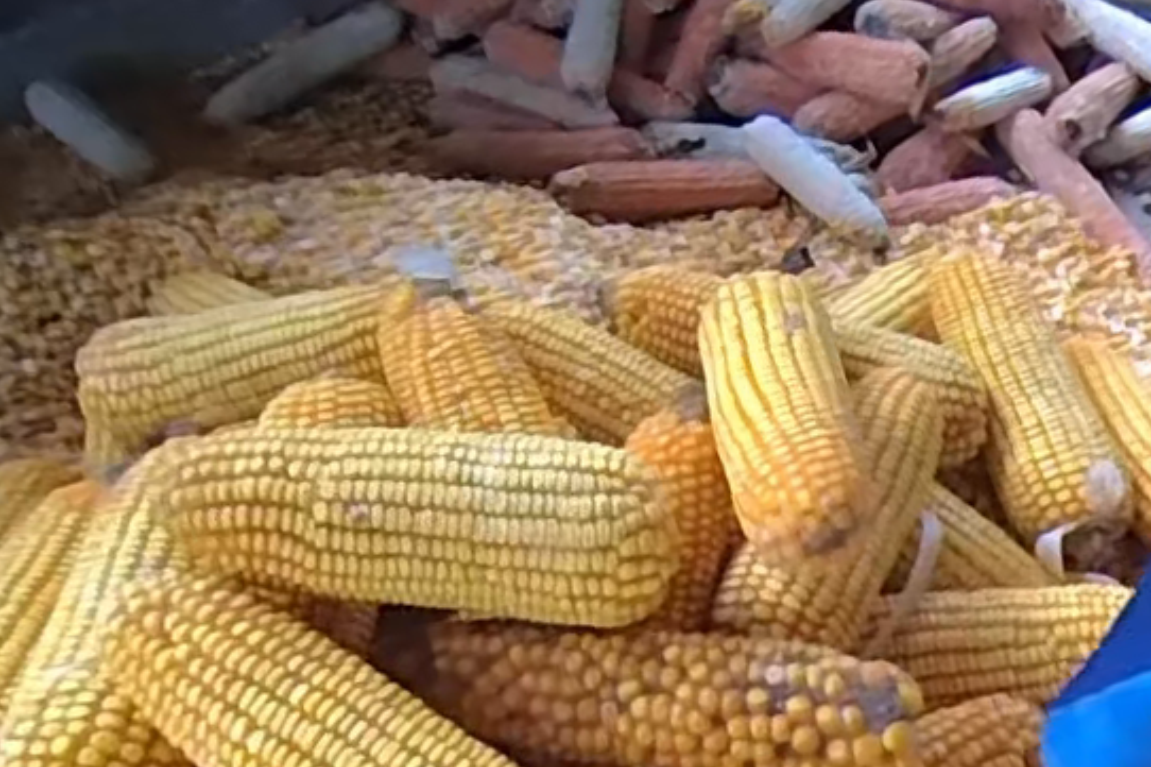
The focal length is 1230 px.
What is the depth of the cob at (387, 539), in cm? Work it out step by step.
Edge pixels: (161, 496), (676, 546)
Real span ≈ 18.0 cm
Apparent span = √((676 − 161)² + (546 − 496)²) = 517 px
Distance from the camera = focal length × real span ÷ apparent span = 1230 × 18.0 ÷ 517 = 42.8 cm
